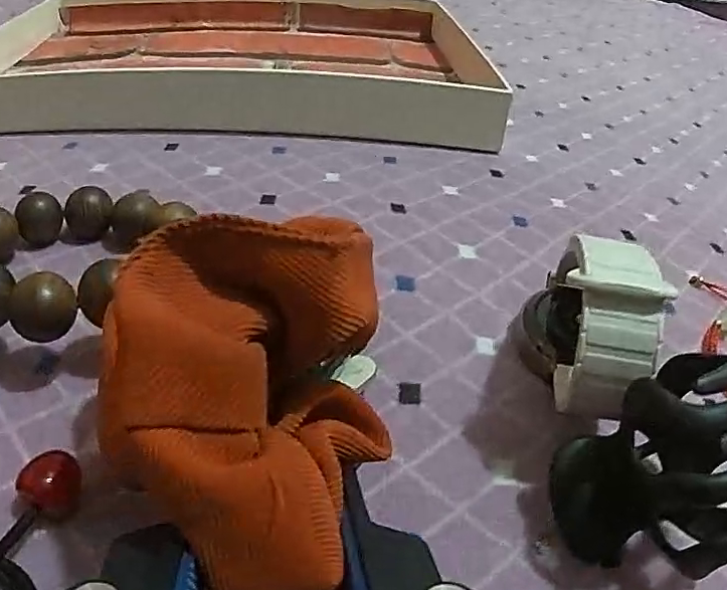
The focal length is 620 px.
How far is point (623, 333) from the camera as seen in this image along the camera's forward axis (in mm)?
136

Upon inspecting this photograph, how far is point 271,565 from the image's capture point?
3.21 inches

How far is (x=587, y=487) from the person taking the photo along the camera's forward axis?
0.134 meters

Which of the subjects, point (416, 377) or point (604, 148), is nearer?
point (416, 377)

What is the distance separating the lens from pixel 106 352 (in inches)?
3.57

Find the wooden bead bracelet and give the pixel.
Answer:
(21,264)

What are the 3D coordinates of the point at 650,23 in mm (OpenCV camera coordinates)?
(433, -395, 782)

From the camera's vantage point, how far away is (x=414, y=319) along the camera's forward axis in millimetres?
200

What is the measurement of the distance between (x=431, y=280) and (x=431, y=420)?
2.53 inches

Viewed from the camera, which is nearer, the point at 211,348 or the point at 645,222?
the point at 211,348

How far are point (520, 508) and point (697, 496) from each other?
49 millimetres

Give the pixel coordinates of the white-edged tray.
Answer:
[202, 109]

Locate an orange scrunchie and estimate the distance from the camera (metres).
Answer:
(232, 385), 0.091 metres

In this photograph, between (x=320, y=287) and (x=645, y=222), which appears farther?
(x=645, y=222)

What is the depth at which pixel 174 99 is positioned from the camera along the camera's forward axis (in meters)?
0.291

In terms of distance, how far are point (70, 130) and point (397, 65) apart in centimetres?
23.3

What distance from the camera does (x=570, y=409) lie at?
14.5 cm

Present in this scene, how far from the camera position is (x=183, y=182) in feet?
0.842

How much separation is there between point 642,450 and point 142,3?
0.506 m

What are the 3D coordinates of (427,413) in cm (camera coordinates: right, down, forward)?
(1.8, 3.2, 16.9)
